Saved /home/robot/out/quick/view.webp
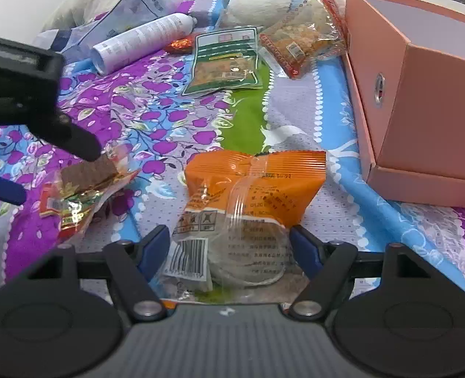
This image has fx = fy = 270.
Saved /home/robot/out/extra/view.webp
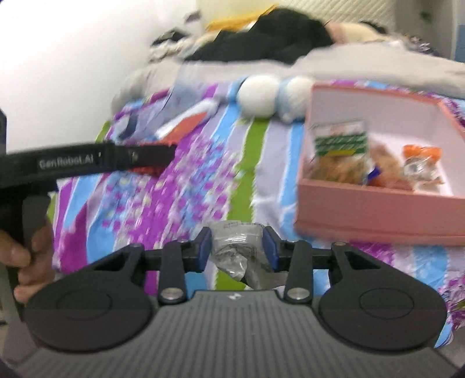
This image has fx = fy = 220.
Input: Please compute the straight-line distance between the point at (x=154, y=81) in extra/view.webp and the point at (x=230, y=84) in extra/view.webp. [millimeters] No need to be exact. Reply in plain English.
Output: Best guess: 376 mm.
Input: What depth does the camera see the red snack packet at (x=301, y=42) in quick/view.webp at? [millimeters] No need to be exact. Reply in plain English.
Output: It's roughly 318 mm from the lens.
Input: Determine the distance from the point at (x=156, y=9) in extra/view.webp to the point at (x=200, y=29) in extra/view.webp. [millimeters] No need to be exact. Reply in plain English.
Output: Somewhere around 541 mm.
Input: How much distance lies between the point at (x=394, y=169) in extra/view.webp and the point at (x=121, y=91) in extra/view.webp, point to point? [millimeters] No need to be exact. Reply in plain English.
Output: roughly 1105 mm
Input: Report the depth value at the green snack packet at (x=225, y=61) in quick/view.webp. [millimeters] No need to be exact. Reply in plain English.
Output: Somewhere near 358 mm.
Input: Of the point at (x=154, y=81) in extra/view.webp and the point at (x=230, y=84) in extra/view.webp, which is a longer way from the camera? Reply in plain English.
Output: Looks like the point at (x=154, y=81) in extra/view.webp.
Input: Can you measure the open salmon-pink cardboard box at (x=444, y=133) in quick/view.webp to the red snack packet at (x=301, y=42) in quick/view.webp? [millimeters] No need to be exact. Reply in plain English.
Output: They're about 249 mm apart.
